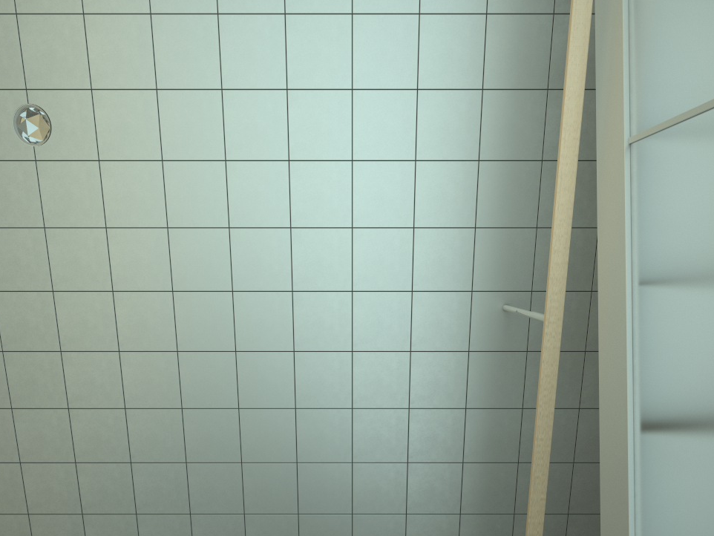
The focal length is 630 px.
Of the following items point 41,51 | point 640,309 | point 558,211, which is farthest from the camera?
point 41,51

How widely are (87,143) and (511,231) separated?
2.22 metres

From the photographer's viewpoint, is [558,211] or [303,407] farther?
[303,407]

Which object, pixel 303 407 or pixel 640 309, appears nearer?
pixel 640 309

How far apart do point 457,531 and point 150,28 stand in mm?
3085

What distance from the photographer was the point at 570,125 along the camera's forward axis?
2.66 meters

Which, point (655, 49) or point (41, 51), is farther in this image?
point (41, 51)

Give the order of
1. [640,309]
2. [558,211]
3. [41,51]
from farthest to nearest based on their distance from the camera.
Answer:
[41,51] > [558,211] > [640,309]

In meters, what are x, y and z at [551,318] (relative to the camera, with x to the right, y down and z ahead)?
(0.80, 0.21, 2.66)

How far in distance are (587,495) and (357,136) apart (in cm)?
236

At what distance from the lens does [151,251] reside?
3501 millimetres

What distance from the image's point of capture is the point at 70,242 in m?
3.50

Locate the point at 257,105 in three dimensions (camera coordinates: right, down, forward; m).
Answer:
(-0.49, -0.77, 3.50)

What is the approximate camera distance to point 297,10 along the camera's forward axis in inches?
138

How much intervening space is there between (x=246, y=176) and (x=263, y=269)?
47 cm

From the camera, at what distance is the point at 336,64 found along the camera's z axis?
3.51 meters

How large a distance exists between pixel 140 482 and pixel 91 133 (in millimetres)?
1862

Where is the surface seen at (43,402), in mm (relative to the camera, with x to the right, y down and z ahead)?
(-1777, 733, 3499)

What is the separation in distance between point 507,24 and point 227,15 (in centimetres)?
135

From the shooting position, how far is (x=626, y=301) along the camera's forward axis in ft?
7.24

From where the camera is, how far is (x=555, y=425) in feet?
11.5

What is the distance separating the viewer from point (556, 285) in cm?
266

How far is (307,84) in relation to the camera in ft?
11.5
